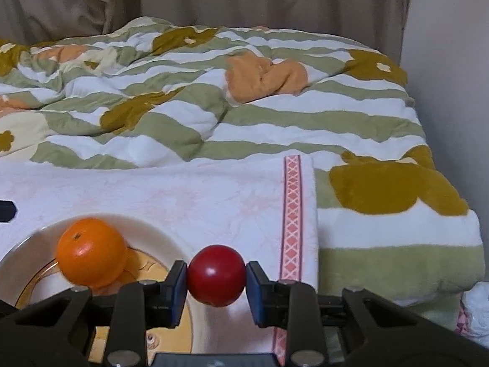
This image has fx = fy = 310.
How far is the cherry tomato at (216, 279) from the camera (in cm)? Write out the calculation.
True size: about 2.9 cm
Edges: (216, 245), (216, 306)
Apparent size = 306 - 245 = 61 px
Depth = focal length * true size / apparent size = 310 * 2.9 / 61 = 14.7 cm
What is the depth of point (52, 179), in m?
0.356
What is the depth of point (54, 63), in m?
0.948
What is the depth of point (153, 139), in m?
0.604
